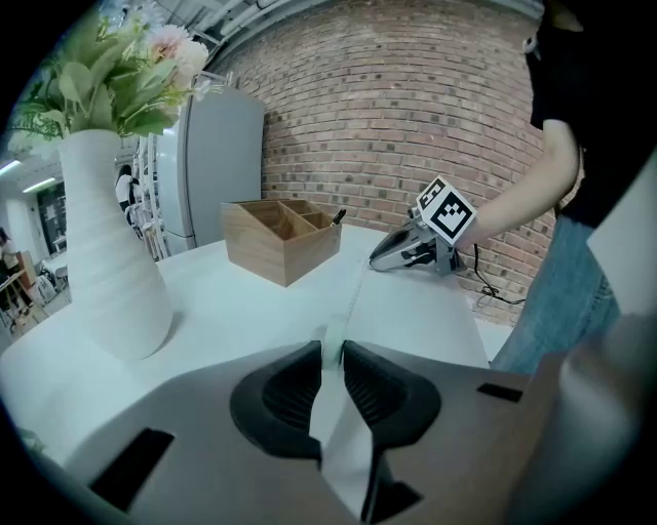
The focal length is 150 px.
When you look at this picture and think about how far things are from the camera, which would you say is nearer, point (376, 253) or point (221, 197)? Format: JSON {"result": "point (376, 253)"}
Work out how far point (261, 177) is from point (347, 356). Give it in cm. A rough figure will do. Format: JSON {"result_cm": 125}
I wonder if point (234, 288) is further away from the camera than point (261, 177). Format: JSON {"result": false}
